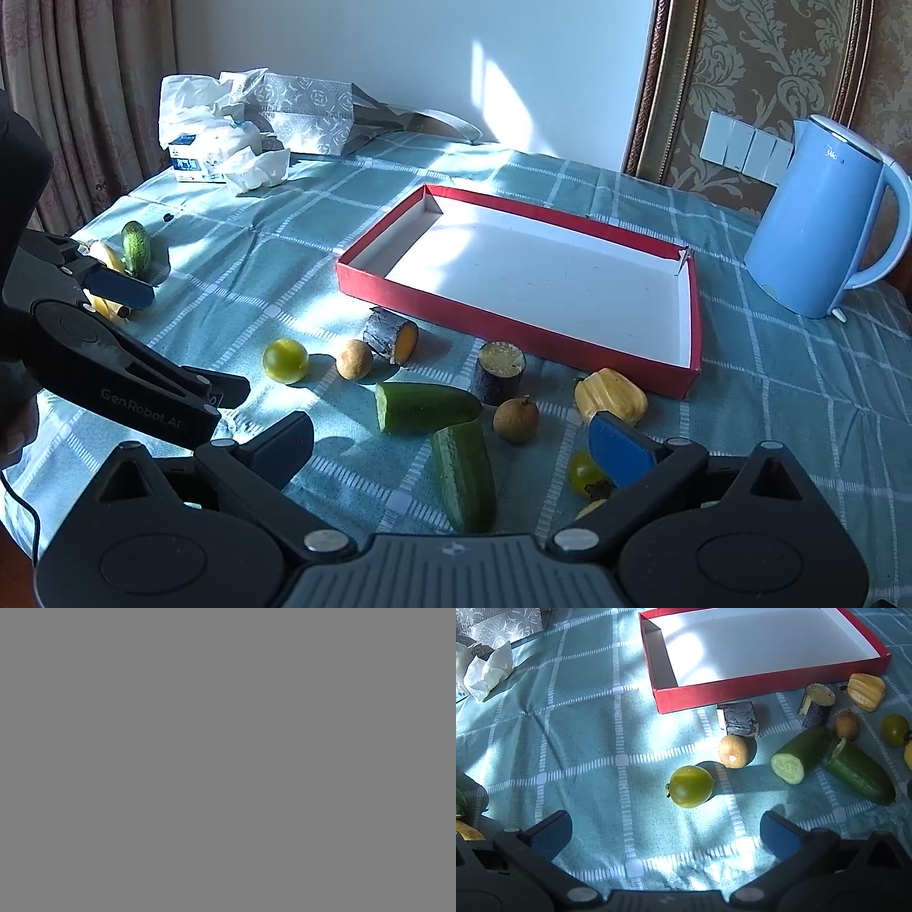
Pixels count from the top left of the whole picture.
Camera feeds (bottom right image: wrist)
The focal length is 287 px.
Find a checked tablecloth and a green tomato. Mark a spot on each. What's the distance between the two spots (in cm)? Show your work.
Checked tablecloth: pixel (584, 715), depth ≈ 31.6 cm
Green tomato: pixel (691, 787), depth ≈ 22.1 cm
Difference across the image ≈ 13.1 cm
Depth difference = 31.6 - 22.1 = 9.5 cm
Distance = √(difference across the image² + depth difference²) = √(13.1² + 9.5²) = 16.2 cm
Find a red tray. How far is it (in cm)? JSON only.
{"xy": [763, 684], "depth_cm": 28.2}
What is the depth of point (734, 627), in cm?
38.3
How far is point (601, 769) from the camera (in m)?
0.267
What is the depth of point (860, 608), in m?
0.410
